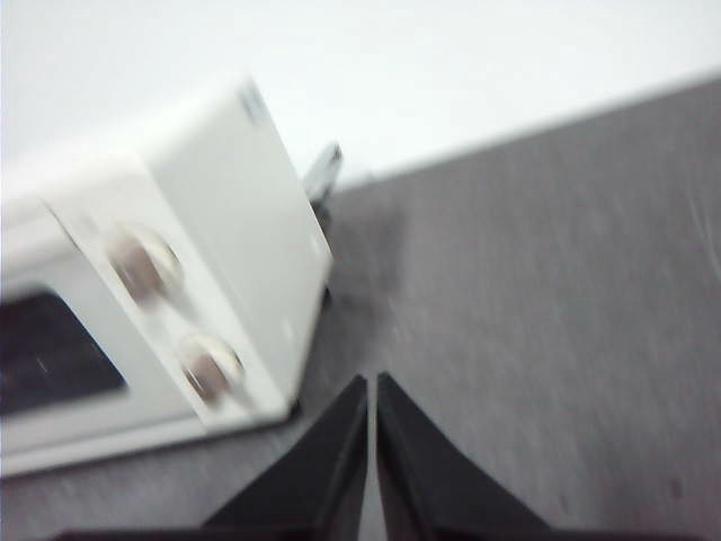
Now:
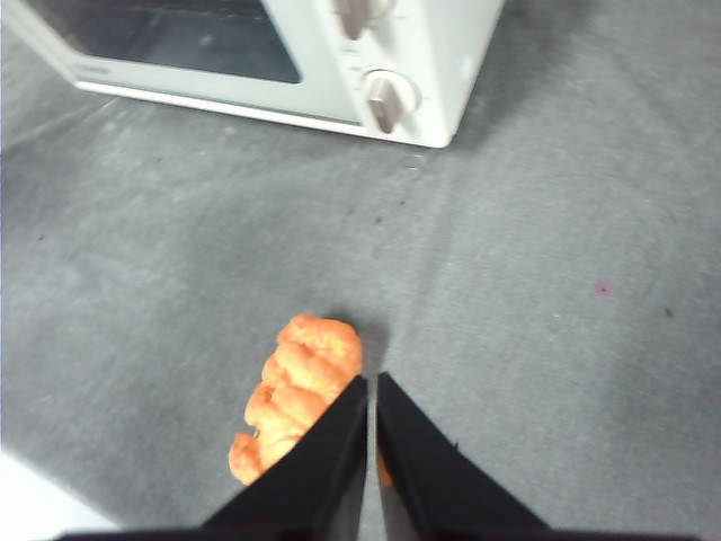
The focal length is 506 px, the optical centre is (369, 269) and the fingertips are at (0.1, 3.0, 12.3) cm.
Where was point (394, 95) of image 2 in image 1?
[210, 360]
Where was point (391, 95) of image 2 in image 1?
[207, 360]
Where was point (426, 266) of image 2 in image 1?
out of view
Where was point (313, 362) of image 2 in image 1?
out of view
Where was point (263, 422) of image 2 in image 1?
out of view
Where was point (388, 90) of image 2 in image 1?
[201, 355]
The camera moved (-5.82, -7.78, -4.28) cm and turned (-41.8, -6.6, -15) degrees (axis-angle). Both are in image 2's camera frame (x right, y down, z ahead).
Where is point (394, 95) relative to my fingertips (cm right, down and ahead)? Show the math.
Same point in image 1: (210, 360)
Lens distortion: small
Without the rotation = (210, 360) rotated by (41.8, 6.6, 15) degrees = (286, -82)
Disparity in y = -82 - 95 = -177 px
Pixels from centre = -82 - 269 = -351 px
Depth = (focal length * move down - pixels from centre * move ahead) / disparity = (506 * (-7.78) - (-351) * (-4.28)) / (-177) = (-3936.68 - 1502.28) / (-177) = -5438.96 / (-177) = 30.7 cm
Right of the camera = (x - centre x) * depth / focal length = (394 - 369) * 30.7 / 506 = 1.5 cm
Down from the camera = (y - centre y) * depth / focal length = (95 - 269) * 30.7 / 506 = -10.6 cm
Offset = (right, down, depth) - fingertips = (1.5, -10.6, 30.7) - (0.1, 3.0, 12.3) = (1.4, -13.6, 18.4) cm
Between the fingers? no
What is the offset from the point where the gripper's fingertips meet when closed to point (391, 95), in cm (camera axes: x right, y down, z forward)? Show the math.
Same point in image 1: (207, 360)
Lens distortion: small
Without the rotation = (207, 360) rotated by (41.8, 6.6, 15) degrees = (282, -83)
Disparity in y = -83 - 95 = -178 px
Pixels from centre = -83 - 269 = -352 px
Depth = (focal length * move down - pixels from centre * move ahead) / disparity = (506 * (-7.78) - (-352) * (-4.28)) / (-178) = (-3936.68 - 1506.56) / (-178) = -5443.24 / (-178) = 30.6 cm
Right of the camera = (x - centre x) * depth / focal length = (391 - 369) * 30.6 / 506 = 1.3 cm
Down from the camera = (y - centre y) * depth / focal length = (95 - 269) * 30.6 / 506 = -10.5 cm
Offset = (right, down, depth) - fingertips = (1.3, -10.5, 30.6) - (0.1, 3.0, 12.3) = (1.2, -13.5, 18.3) cm
Between the fingers? no
